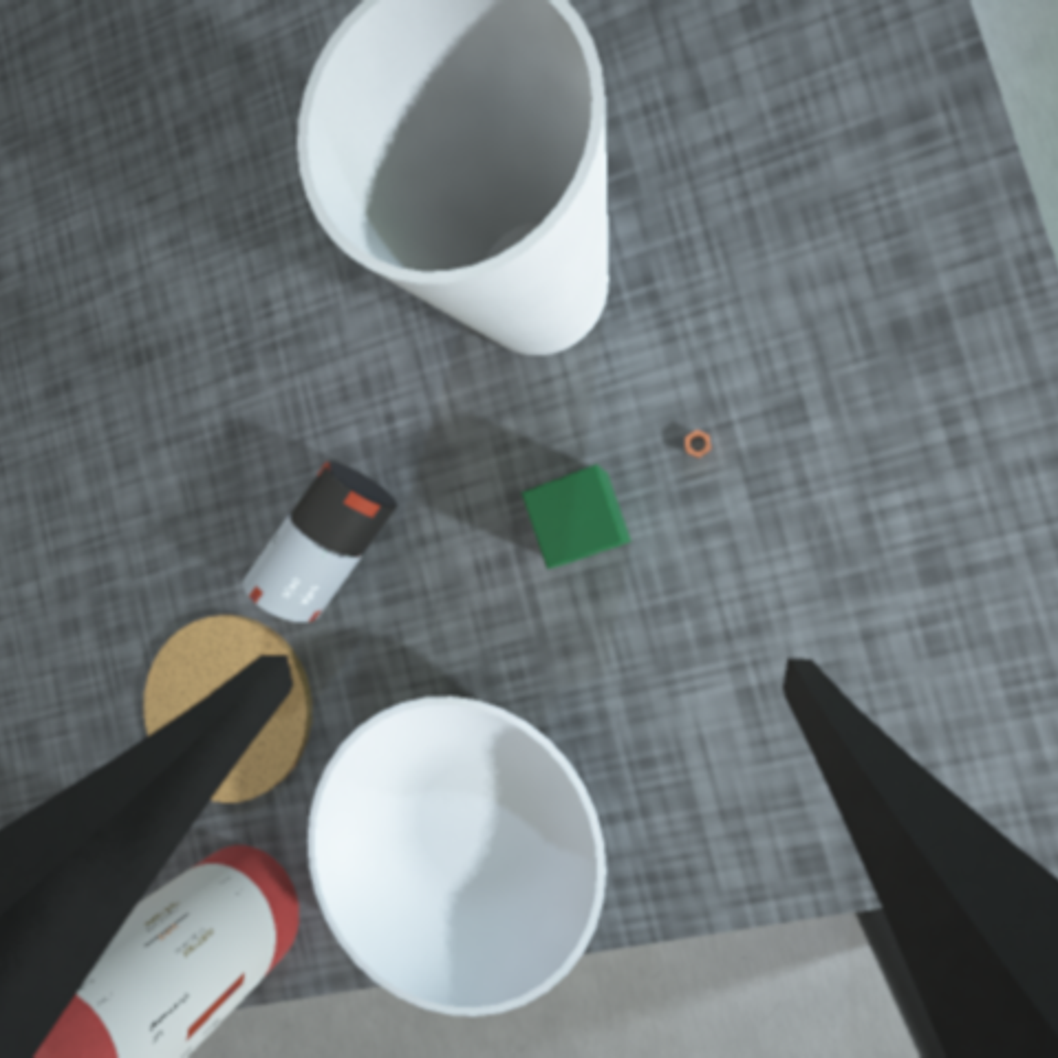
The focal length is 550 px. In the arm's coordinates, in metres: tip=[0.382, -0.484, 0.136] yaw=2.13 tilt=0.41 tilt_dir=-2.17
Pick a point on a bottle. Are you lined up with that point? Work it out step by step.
Bottle: pixel (181, 962)
Where the gripper would land: (612, 603)
Offset right in the image ≈ -0.149 m
Offset up in the image ≈ -0.127 m
Image right, in the arm's axes = (cos(yaw), sin(yaw)) = (cos(2.13), sin(2.13)) = (-0.531, 0.848)
Image up, in the arm's axes = (-sin(yaw), cos(yaw)) = (-0.848, -0.531)
Move = offset right · image right + offset up · image up = -0.149 · (-0.531, 0.848) + (-0.127) · (-0.848, -0.531) = (0.187, -0.059) m
New position = tip + move = (0.382, -0.484) + (0.187, -0.059) = (0.569, -0.543) m
Distance to move = √(0.187² + (-0.059)²) = 0.196 m
Lined up (within 0.02 m)? 0.196 ≥ 0.02, so no
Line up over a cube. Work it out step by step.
Cube: pixel (576, 516)
Where the gripper would land: (612, 603)
Offset right in the image ≈ -0.009 m
Offset up in the image ≈ 0.035 m
Image right, in the arm's axes = (cos(yaw), sin(yaw)) = (cos(2.13), sin(2.13)) = (-0.531, 0.848)
Image up, in the arm's axes = (-sin(yaw), cos(yaw)) = (-0.848, -0.531)
Move = offset right · image right + offset up · image up = -0.009 · (-0.531, 0.848) + 0.035 · (-0.848, -0.531) = (-0.025, -0.026) m
New position = tip + move = (0.382, -0.484) + (-0.025, -0.026) = (0.357, -0.510) m
Distance to move = √((-0.025)² + (-0.026)²) = 0.036 m
Lined up already (within 0.02 m)? 0.036 ≥ 0.02, so no
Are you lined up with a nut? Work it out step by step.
Nut: pixel (697, 435)
Where the gripper would land: (612, 603)
Offset right in the image ≈ 0.035 m
Offset up in the image ≈ 0.069 m
Image right, in the arm's axes = (cos(yaw), sin(yaw)) = (cos(2.13), sin(2.13)) = (-0.531, 0.848)
Image up, in the arm's axes = (-sin(yaw), cos(yaw)) = (-0.848, -0.531)
Move = offset right · image right + offset up · image up = 0.035 · (-0.531, 0.848) + 0.069 · (-0.848, -0.531) = (-0.077, -0.007) m
New position = tip + move = (0.382, -0.484) + (-0.077, -0.007) = (0.305, -0.491) m
Distance to move = √((-0.077)² + (-0.007)²) = 0.077 m
Lined up (within 0.02 m)? 0.077 ≥ 0.02, so no
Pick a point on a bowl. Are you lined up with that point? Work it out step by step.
Bowl: pixel (457, 856)
Where the gripper would land: (612, 603)
Offset right in the image ≈ -0.065 m
Offset up in the image ≈ -0.109 m
Image right, in the arm's axes = (cos(yaw), sin(yaw)) = (cos(2.13), sin(2.13)) = (-0.531, 0.848)
Image up, in the arm's axes = (-sin(yaw), cos(yaw)) = (-0.848, -0.531)
Move = offset right · image right + offset up · image up = -0.065 · (-0.531, 0.848) + (-0.109) · (-0.848, -0.531) = (0.127, 0.003) m
New position = tip + move = (0.382, -0.484) + (0.127, 0.003) = (0.509, -0.481) m
Distance to move = √(0.127² + 0.003²) = 0.127 m
Lined up (within 0.02 m)? 0.127 ≥ 0.02, so no
